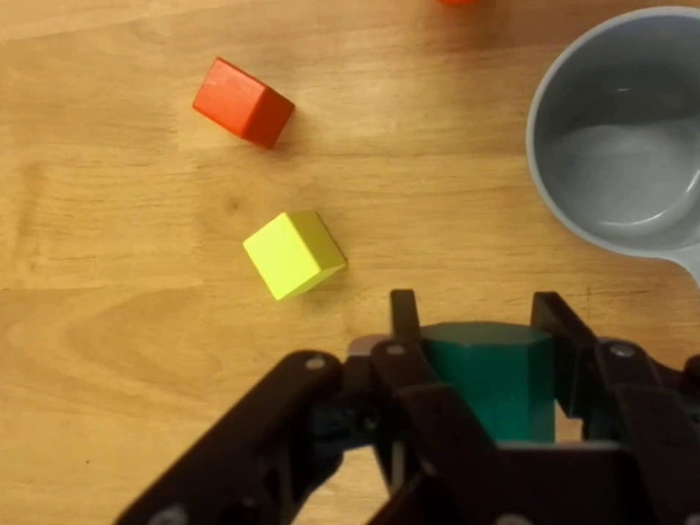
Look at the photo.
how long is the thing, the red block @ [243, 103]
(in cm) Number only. 4
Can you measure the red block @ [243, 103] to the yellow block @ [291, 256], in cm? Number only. 8
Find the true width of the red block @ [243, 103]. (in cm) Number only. 3
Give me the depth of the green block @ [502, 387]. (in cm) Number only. 14
